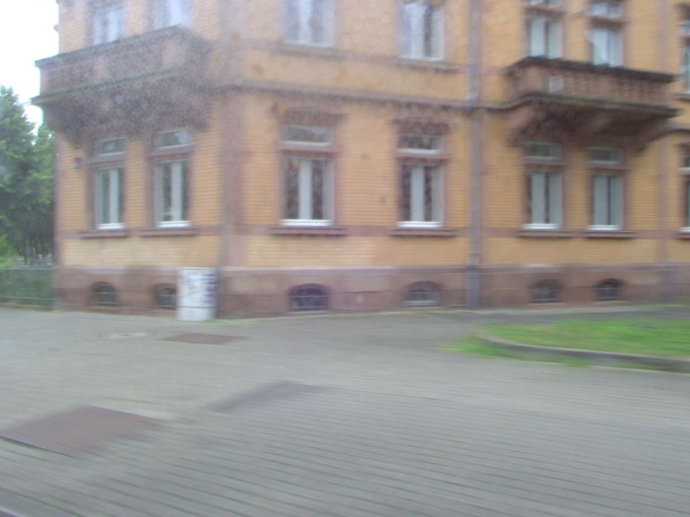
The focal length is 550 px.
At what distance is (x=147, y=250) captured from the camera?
12237 millimetres

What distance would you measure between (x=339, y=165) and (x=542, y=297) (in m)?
6.04

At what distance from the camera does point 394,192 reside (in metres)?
12.3

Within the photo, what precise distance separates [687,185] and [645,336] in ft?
41.8

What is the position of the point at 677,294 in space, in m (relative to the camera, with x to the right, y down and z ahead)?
(9.02, 0.92, 15.00)

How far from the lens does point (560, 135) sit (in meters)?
13.6

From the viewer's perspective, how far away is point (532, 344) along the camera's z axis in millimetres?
7139

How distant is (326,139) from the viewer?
11.9 m

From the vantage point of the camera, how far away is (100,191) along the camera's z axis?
13290 mm

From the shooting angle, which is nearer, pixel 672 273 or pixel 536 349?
pixel 536 349

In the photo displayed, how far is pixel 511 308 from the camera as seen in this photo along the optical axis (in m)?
13.1

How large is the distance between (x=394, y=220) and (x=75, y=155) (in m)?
7.88

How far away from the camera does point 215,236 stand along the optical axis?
11348mm

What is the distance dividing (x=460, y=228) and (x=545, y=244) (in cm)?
233

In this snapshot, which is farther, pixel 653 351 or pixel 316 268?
pixel 316 268

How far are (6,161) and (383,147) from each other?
31.4m

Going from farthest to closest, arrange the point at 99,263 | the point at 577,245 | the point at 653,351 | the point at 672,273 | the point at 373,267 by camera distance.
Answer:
the point at 672,273
the point at 577,245
the point at 99,263
the point at 373,267
the point at 653,351

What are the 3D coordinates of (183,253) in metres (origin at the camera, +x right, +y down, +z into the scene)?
(-3.47, -0.10, 11.79)

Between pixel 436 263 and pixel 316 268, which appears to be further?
pixel 436 263

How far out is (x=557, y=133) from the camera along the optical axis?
1350cm

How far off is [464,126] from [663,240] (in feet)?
21.3

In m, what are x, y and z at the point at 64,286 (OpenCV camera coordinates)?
(-6.86, 0.65, 13.37)

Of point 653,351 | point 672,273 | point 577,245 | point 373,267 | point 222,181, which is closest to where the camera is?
point 653,351
